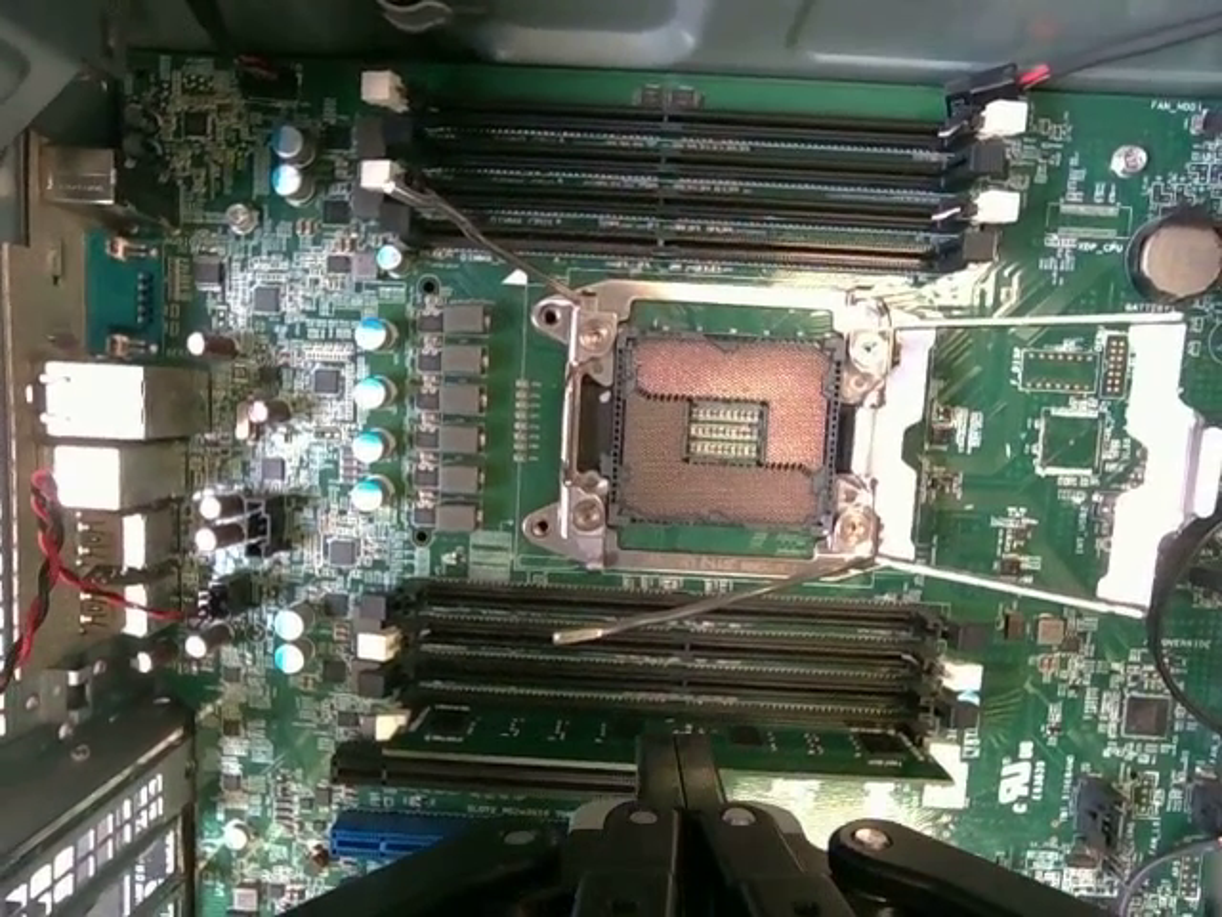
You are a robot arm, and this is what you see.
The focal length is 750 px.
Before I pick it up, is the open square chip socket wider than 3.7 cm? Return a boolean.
True
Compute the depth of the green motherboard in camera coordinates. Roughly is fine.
20 cm.
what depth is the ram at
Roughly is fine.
20 cm.
